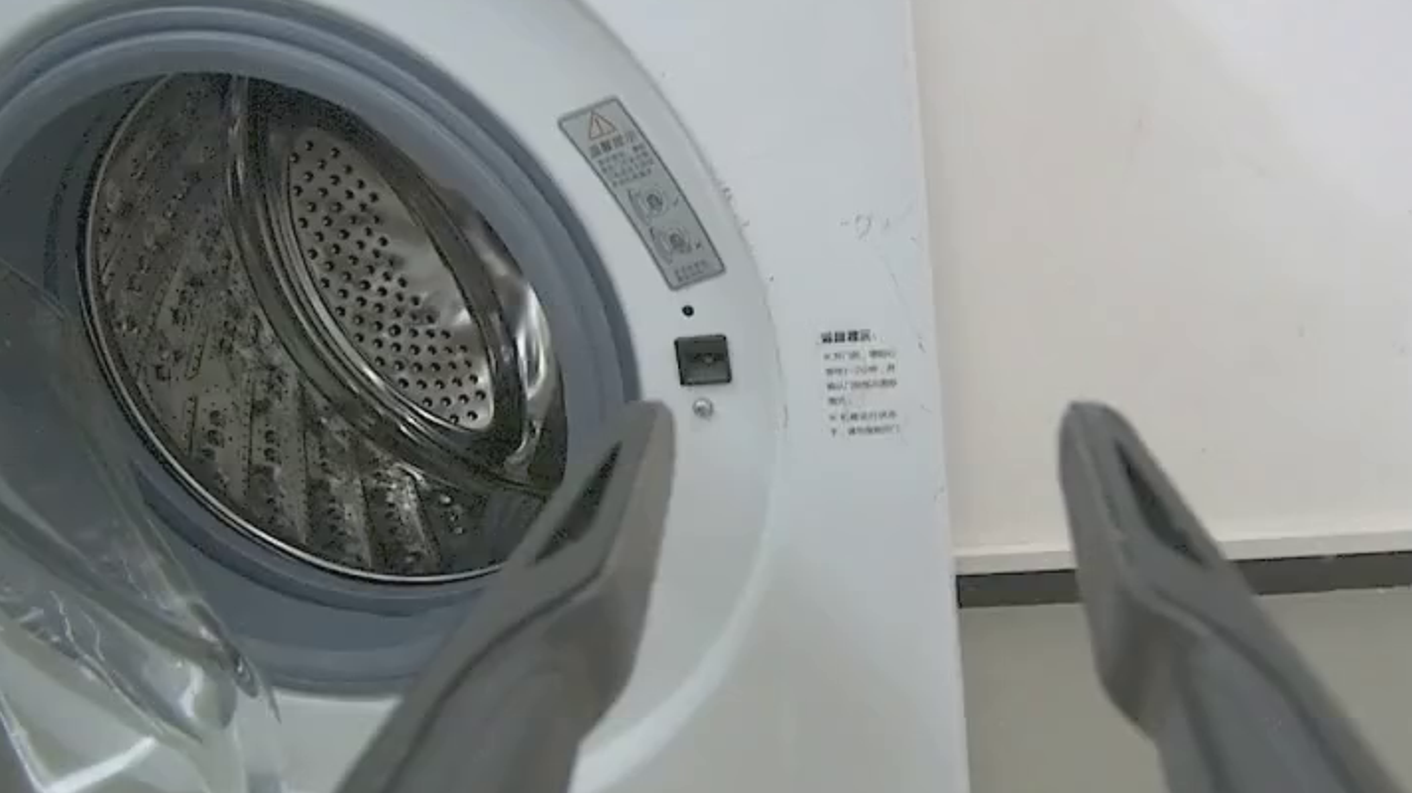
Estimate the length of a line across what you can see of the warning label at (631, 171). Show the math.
Physical size: about 8.3 cm
Opposite edges: (587, 107), (706, 281)
Apparent size = sqrt((706 - 587)^2 + (281 - 107)^2) = 211 px
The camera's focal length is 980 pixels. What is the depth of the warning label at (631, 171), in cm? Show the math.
Distance from the camera = focal length * physical size / apparent size = 980 * 8.3 / 211 = 38.5 cm
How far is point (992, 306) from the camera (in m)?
0.91
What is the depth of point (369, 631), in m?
0.51
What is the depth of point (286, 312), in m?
0.76
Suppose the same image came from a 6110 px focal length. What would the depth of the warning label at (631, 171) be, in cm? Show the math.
Distance from the camera = focal length * physical size / apparent size = 6110 * 8.3 / 211 = 240.3 cm
